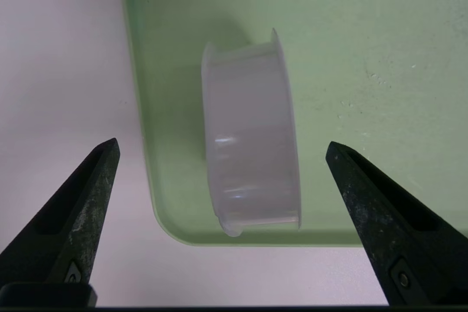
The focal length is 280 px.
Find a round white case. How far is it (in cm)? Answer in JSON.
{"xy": [250, 134], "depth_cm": 10.6}
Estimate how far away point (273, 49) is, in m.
0.116
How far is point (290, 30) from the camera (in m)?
0.185
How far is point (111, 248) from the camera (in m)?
0.253
